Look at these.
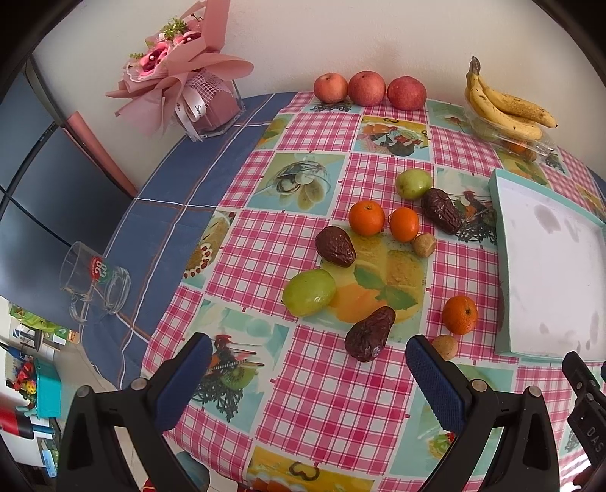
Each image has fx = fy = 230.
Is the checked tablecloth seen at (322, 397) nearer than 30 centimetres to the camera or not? Yes
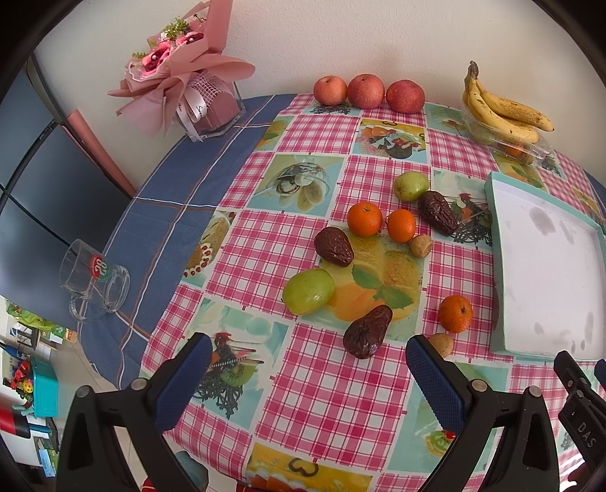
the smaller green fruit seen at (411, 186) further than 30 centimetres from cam No
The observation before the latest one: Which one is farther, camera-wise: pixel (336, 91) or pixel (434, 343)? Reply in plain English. It's pixel (336, 91).
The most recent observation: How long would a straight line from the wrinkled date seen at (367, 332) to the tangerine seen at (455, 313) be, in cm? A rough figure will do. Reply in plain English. Best guess: 8 centimetres.
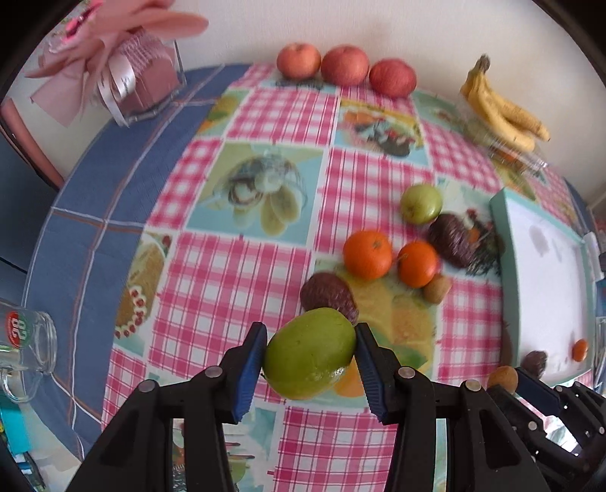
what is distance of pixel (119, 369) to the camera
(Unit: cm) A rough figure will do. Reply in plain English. Its depth is about 15 centimetres.
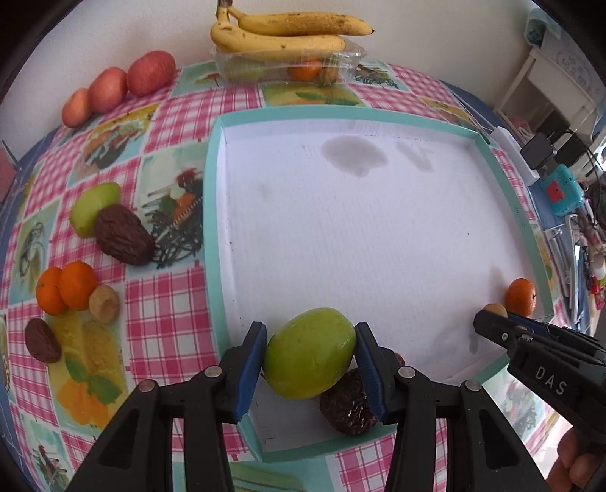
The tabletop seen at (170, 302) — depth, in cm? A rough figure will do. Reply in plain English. The depth is 13 centimetres.
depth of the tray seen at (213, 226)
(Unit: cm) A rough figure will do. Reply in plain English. Roughly 12 centimetres from the viewpoint.
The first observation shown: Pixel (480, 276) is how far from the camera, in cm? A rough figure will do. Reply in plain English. It's about 20 centimetres away.
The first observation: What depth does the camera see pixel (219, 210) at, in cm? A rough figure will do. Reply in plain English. 31 centimetres or so.
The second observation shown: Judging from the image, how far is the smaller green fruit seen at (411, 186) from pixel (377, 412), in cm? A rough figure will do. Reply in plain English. roughly 24 centimetres
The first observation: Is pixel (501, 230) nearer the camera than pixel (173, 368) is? No
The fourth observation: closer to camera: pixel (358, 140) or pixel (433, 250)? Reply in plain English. Pixel (433, 250) is nearer.
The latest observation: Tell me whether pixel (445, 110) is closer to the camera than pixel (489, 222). No
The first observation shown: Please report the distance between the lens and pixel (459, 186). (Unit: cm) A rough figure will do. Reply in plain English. The camera is 25 centimetres from pixel (459, 186).
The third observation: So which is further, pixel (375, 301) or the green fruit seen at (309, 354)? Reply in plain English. Pixel (375, 301), by depth.
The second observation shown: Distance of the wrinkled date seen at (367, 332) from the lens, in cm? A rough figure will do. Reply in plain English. Depth: 18 centimetres.
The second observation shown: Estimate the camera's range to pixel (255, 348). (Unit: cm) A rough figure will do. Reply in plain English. Roughly 22 centimetres.
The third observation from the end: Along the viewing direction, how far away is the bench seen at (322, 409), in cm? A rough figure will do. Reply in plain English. It's roughly 18 centimetres from the lens.
